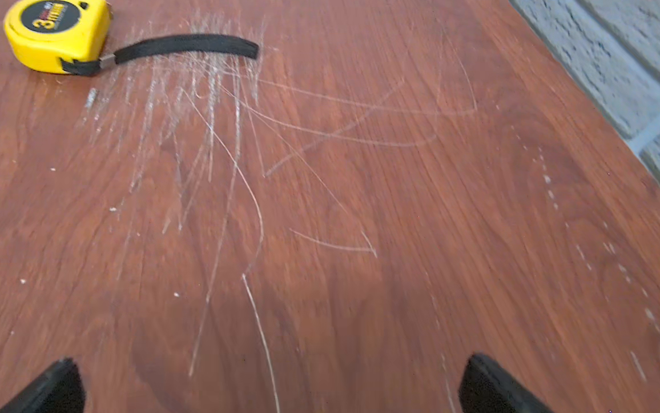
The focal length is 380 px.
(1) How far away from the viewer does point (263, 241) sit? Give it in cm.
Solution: around 18.6 cm
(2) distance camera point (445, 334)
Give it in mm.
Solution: around 184 mm
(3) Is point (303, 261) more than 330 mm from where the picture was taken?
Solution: no
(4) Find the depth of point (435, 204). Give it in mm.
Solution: around 221 mm
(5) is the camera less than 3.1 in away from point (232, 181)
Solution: no
